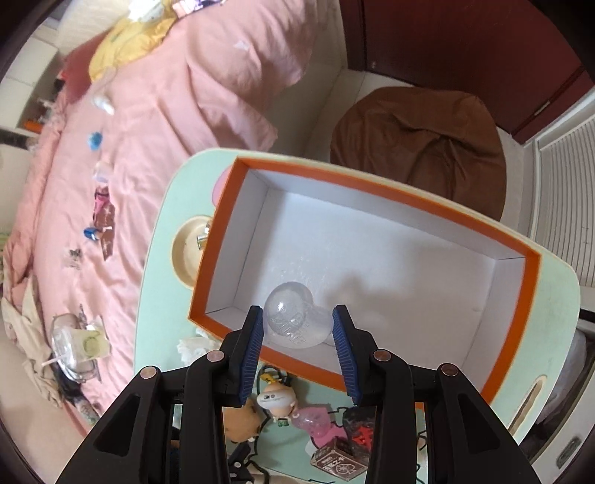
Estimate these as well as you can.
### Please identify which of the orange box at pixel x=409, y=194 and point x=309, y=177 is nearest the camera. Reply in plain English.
Closer: the orange box at pixel x=409, y=194

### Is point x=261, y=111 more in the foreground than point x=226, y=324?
nope

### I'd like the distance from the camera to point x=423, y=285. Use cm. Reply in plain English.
Close to 17.8 cm.

